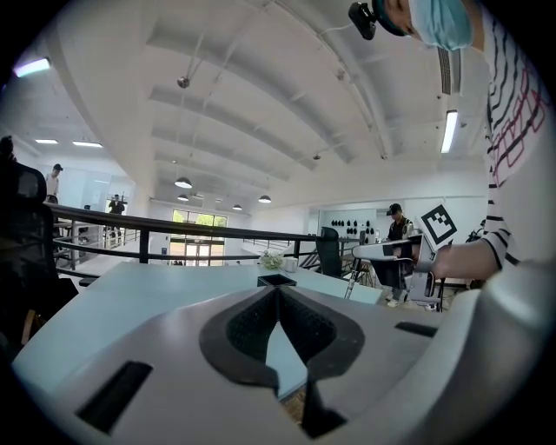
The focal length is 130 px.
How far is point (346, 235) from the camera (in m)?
5.924
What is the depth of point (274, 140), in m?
4.023
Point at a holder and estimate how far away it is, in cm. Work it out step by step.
Pixel: (276, 280)
Edges: (257, 280), (293, 280)
Span in the image = 293 - 257 = 36 px
Actual span ≈ 12.0 cm
Depth = focal length * actual span / span in the image = 130 * 12.0 / 36 = 43.3 cm
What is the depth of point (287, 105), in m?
2.363
